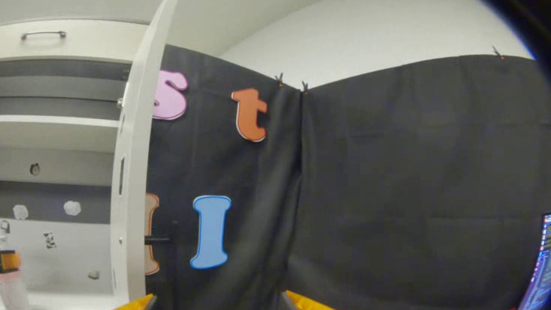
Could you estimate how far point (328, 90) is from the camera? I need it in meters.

1.160 meters

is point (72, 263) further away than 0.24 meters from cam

yep

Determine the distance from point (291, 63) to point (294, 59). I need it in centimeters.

4.2 centimeters

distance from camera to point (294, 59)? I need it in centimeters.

142.4 centimeters

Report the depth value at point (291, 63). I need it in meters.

1.428 meters

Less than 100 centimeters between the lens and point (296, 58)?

nope

